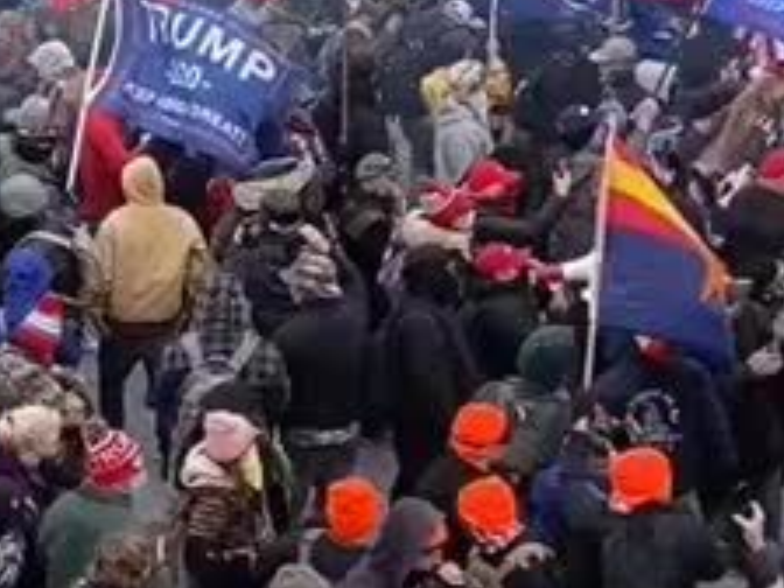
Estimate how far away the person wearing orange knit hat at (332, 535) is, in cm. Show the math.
Endpoints: (364, 476), (267, 580)
True span ≈ 39.2 cm
Span in pixels = √((364 - 267)² + (580 - 476)²) = 142 px
Focal length ≈ 3130 px
Distance from the camera = focal length · true span / span in pixels = 3130 · 39.2 / 142 = 864.1 cm
